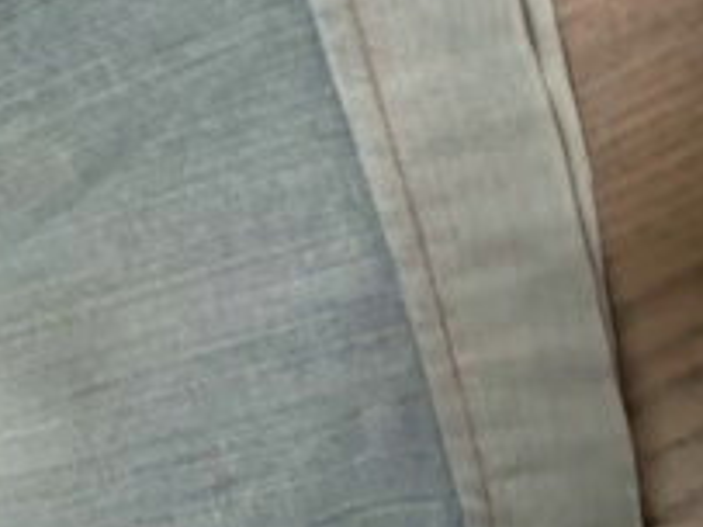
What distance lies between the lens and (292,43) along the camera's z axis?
20.8cm

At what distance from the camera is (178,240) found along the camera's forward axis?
8.79 inches

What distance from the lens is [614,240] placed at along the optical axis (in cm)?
20.3

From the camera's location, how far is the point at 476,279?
21.0 centimetres

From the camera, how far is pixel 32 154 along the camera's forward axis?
226mm

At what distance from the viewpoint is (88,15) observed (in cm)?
21.6

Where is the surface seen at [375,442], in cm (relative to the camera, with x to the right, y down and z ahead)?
(0.5, 3.6, 22.3)

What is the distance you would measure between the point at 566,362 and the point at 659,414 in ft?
0.06

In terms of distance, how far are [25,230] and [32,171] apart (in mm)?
13

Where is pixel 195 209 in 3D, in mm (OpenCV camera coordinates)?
(-31, -10, 221)

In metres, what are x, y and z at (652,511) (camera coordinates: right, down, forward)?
(0.057, 0.047, 0.213)

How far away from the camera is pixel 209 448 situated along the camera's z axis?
0.23 meters

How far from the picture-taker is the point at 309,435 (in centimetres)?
22.6

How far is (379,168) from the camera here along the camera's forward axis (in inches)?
8.25

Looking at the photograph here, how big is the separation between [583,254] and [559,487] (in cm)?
4.6
